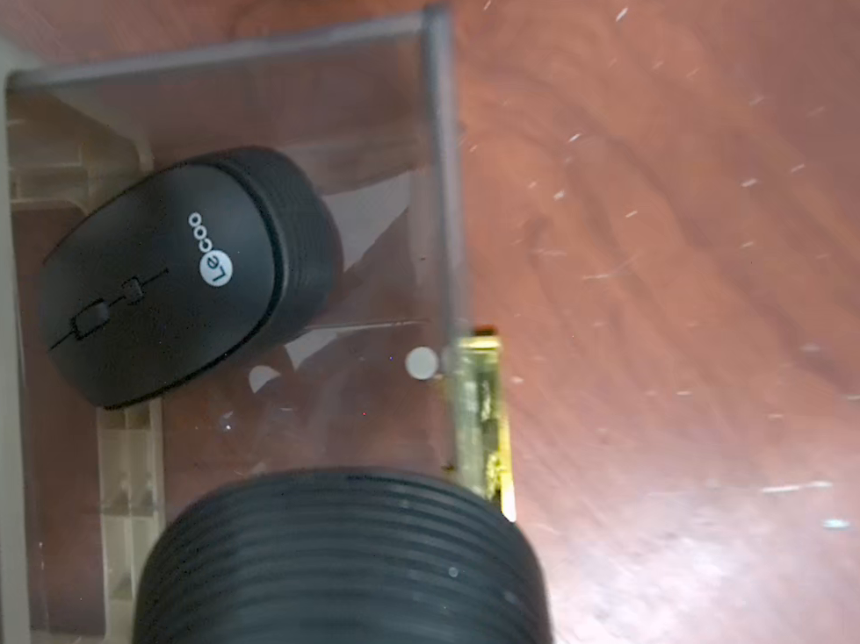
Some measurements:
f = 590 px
**Question:** Is the mouse at (200,267) more than 0.97 inches wide, edge to edge?
**Answer:** Yes.

**Question:** What depth would a depth sensor at the camera report for the mouse at (200,267)?
**Answer:** 7 inches.

**Question:** What's the span of the mouse at (200,267) along its longest direction?
**Answer:** 4 inches.

